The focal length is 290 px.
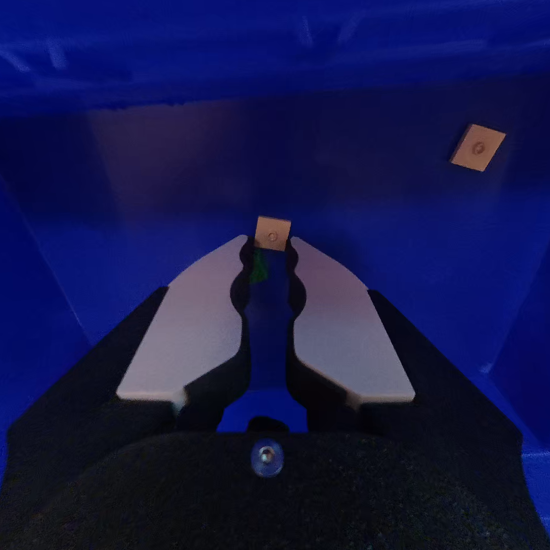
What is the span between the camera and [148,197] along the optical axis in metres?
0.13

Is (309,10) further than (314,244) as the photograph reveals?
No

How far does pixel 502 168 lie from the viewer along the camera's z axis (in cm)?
12.8

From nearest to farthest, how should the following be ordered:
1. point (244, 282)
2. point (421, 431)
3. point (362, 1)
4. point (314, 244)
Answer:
point (362, 1) < point (421, 431) < point (244, 282) < point (314, 244)

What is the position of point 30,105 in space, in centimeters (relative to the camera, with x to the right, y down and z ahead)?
(-7.7, -5.4, 8.7)

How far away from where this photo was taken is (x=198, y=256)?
0.15m

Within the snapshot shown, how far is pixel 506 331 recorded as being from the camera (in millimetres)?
181

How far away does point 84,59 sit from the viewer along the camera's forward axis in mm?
49

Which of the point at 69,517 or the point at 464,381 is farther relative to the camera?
the point at 464,381

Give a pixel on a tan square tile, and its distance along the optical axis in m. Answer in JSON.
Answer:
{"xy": [272, 233], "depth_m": 0.136}

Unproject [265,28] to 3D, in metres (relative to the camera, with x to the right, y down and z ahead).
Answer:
(-0.002, -0.039, 0.043)

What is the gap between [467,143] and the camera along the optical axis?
11.9 cm

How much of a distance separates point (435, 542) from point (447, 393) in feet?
0.10

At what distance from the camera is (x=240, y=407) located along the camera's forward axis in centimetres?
20.2

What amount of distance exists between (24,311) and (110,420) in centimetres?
11.8

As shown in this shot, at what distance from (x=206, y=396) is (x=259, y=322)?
0.350ft

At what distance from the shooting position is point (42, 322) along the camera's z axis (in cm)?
14.6

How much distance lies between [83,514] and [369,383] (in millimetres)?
56

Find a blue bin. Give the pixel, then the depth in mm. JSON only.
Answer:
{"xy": [43, 215], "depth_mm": 134}
